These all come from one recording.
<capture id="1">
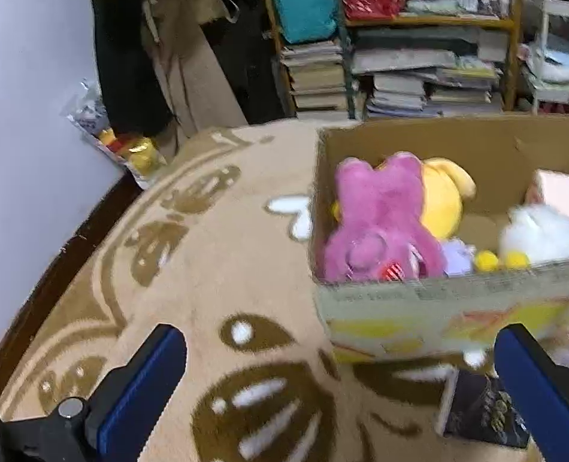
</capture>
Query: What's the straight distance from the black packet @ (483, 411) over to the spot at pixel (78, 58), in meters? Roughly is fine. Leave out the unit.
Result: 1.29
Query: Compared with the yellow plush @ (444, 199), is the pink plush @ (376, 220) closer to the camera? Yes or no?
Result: yes
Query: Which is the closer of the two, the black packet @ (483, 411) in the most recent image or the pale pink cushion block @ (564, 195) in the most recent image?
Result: black packet
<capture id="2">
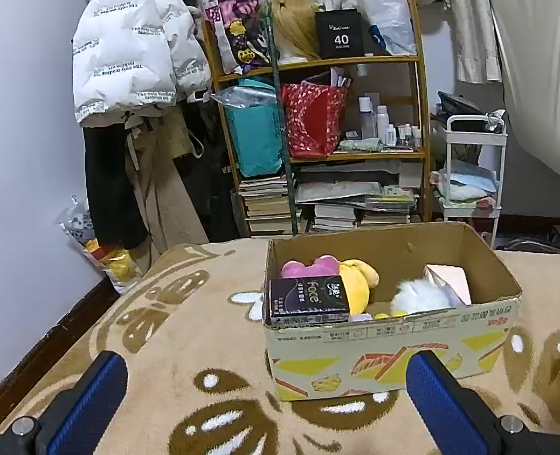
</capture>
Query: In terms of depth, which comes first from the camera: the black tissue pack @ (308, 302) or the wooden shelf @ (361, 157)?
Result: black tissue pack
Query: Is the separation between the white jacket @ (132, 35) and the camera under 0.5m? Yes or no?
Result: no
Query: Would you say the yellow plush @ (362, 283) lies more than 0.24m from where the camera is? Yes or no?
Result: yes
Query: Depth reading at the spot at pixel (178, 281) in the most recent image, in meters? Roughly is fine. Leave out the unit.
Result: 0.55
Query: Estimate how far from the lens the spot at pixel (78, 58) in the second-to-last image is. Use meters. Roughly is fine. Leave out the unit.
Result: 0.96
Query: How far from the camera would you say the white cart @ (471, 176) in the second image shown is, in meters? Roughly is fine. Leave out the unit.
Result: 0.94
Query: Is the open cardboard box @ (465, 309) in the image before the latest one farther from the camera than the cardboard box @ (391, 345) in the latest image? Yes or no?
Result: no
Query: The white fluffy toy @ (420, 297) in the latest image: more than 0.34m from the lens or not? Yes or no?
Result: no
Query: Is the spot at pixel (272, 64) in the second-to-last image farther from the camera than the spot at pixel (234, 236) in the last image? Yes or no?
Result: no
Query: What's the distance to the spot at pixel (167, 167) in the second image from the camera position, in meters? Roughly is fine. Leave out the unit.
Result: 1.11
